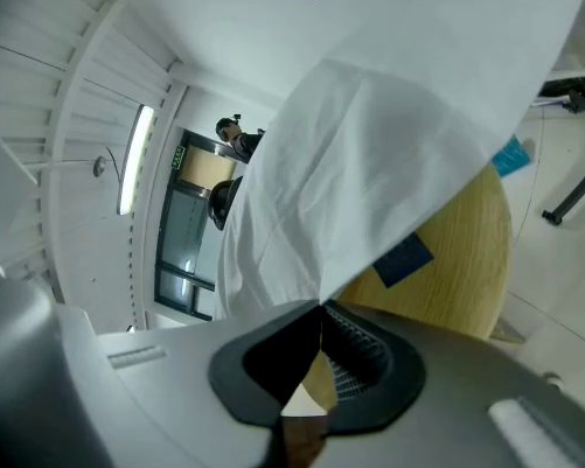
Of the surface at column 190, row 154 and the surface at column 468, row 262, the lower depth value goes to the surface at column 468, row 262.
Looking through the camera, the surface at column 181, row 265 is about 11 ft away.
Of the table seen at column 461, row 260 and the surface at column 169, row 287, nearest the camera position is the table seen at column 461, row 260.
The camera sees the surface at column 214, row 128 at a depth of 7 ft.
From the viewpoint of this photo, the surface at column 199, row 201 is 9 ft away.
The segment joining the surface at column 214, row 128 and the table seen at column 461, row 260 has a length of 9 ft.
The distance between the camera and the surface at column 164, row 222 comes out to 10 ft.
